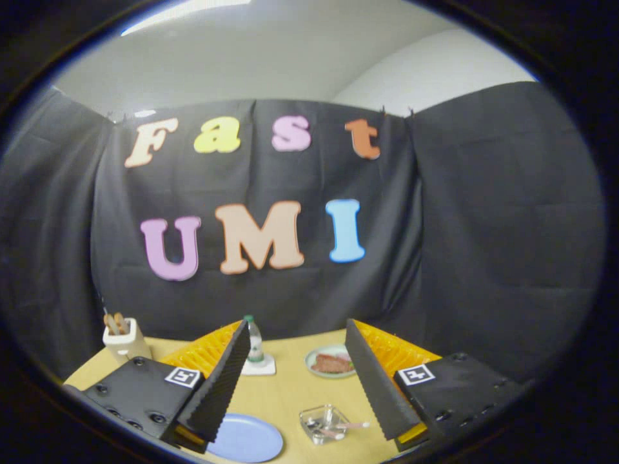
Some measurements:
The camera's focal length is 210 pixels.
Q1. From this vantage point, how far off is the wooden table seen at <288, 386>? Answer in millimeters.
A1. 433 mm

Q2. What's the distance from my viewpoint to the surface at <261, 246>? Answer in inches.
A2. 30.6 in

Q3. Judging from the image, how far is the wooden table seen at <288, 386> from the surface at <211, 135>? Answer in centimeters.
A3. 107.7 cm

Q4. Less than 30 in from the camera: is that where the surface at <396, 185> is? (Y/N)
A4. N

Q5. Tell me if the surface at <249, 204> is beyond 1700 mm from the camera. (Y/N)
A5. N

